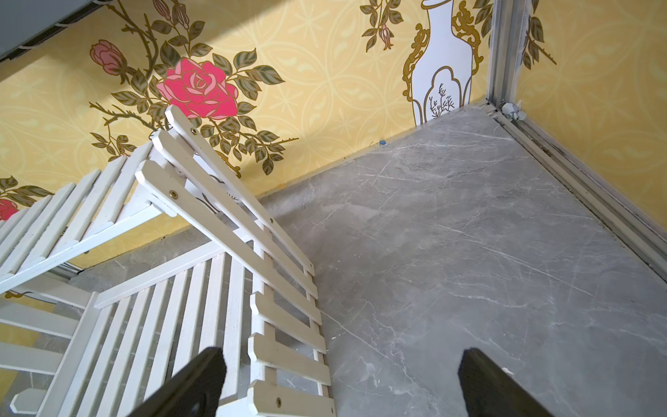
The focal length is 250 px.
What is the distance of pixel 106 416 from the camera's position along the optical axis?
255 millimetres

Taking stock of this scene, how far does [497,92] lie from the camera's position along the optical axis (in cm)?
54.1

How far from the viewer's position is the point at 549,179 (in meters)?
0.386

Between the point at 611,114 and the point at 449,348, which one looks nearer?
the point at 449,348

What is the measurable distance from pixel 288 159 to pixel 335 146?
11.4cm

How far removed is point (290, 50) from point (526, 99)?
1.518 ft

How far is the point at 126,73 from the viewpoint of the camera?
441 mm

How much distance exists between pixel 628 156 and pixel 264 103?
57.5 centimetres

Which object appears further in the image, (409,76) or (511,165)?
(409,76)

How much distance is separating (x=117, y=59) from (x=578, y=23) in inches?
27.41

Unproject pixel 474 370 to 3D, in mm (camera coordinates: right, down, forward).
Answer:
(49, 52, 85)

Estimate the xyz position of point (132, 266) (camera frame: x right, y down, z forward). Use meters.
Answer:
(-0.491, 0.133, 0.624)

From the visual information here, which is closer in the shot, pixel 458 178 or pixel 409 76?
pixel 458 178

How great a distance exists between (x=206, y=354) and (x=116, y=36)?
20.68 inches

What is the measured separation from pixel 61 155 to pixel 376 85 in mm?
641

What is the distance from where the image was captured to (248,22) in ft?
1.380

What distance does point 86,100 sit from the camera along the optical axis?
45.8 cm

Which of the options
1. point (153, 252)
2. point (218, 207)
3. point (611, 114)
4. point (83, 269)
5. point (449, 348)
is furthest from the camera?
point (83, 269)

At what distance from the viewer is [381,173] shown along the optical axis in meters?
0.521

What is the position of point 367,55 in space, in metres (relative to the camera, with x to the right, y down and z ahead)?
(0.063, -0.263, 0.478)

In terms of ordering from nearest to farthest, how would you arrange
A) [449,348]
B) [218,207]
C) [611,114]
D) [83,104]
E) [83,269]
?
[218,207] < [449,348] < [611,114] < [83,104] < [83,269]

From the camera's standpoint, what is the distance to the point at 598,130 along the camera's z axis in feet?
1.223

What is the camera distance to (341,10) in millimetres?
428
